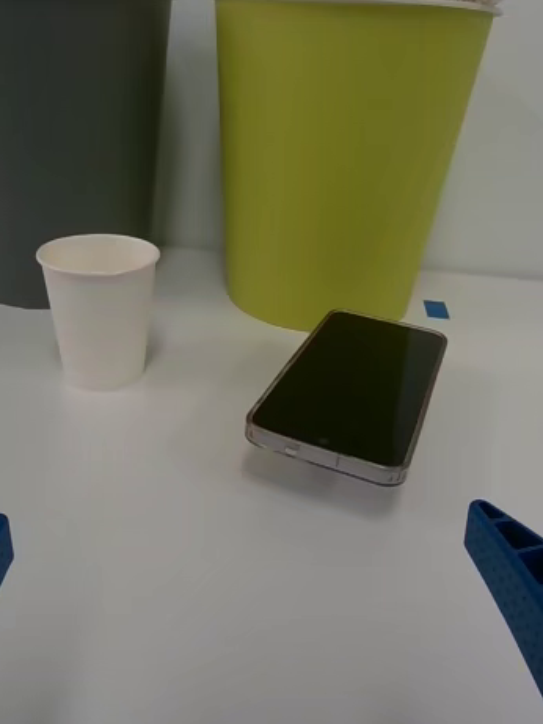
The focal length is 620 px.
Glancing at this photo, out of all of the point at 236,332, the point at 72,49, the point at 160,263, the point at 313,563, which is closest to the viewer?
the point at 313,563

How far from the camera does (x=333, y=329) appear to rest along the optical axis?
397mm

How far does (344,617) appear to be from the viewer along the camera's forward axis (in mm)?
253

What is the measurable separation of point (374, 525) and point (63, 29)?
34.3cm

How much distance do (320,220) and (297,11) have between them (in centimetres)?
13.4

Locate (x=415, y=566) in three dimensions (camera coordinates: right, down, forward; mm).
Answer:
(64, 91, 280)

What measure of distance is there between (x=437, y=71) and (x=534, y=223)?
26.8 centimetres

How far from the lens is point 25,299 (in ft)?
1.562

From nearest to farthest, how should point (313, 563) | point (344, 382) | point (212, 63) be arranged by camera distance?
point (313, 563), point (344, 382), point (212, 63)

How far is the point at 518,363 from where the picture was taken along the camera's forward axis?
0.465 meters

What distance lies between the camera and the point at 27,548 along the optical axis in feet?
0.877

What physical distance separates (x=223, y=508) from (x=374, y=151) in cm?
25.3

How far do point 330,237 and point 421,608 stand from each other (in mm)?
266

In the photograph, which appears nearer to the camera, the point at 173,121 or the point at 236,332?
the point at 236,332

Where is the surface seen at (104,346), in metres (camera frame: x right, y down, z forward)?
(-0.100, -0.010, 0.364)

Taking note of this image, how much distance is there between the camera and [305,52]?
374mm

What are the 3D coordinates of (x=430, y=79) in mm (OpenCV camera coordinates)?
(100, -178, 387)

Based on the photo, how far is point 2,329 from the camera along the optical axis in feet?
1.464

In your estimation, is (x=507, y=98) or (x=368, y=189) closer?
(x=368, y=189)

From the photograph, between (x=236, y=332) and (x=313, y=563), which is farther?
(x=236, y=332)

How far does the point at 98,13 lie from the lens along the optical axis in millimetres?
373

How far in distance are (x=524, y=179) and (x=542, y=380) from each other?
23.3 centimetres

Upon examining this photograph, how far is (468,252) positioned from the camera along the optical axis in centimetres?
62.3
